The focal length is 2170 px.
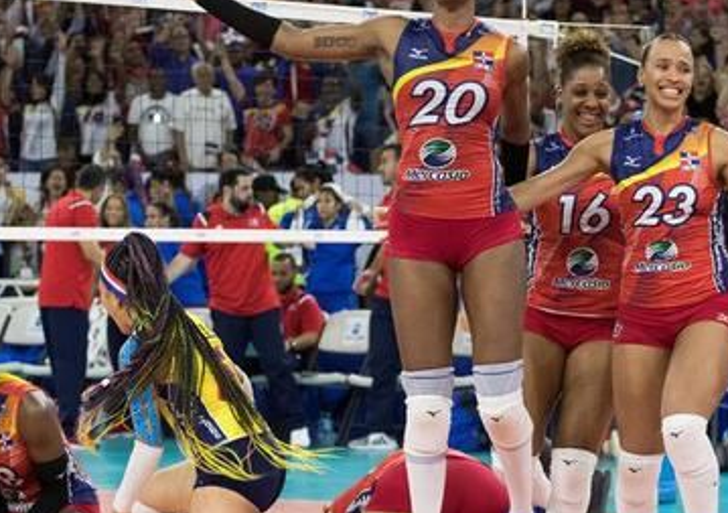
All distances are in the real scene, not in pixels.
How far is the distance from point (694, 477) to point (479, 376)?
33.3 inches

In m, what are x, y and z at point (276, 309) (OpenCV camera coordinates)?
(-0.66, 0.40, 16.49)

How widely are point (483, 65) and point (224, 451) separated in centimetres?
163

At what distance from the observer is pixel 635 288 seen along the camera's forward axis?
7.77m

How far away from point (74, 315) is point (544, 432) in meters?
8.46

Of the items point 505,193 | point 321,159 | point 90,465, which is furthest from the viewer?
point 321,159

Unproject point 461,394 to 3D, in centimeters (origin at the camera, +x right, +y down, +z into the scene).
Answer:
(76, 108, 1691)

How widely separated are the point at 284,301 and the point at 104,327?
1.63 metres

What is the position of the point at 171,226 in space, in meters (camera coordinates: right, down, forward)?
(-1.55, -0.24, 17.48)

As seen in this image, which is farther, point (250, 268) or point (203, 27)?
point (203, 27)

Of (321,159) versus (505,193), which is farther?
(321,159)

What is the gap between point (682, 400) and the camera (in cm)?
756

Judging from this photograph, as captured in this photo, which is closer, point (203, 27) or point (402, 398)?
point (402, 398)

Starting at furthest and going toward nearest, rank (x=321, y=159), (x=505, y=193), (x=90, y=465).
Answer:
(x=321, y=159), (x=90, y=465), (x=505, y=193)

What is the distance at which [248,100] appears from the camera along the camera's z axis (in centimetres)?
1934

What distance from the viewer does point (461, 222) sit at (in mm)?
7575

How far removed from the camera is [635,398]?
7.78 meters

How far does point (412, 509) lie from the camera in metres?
7.72

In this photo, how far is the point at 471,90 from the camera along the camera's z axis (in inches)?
299

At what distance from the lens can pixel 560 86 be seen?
8.76 meters

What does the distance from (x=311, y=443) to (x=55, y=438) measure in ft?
30.4

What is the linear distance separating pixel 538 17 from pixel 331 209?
20.3 feet

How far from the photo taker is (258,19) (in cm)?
774
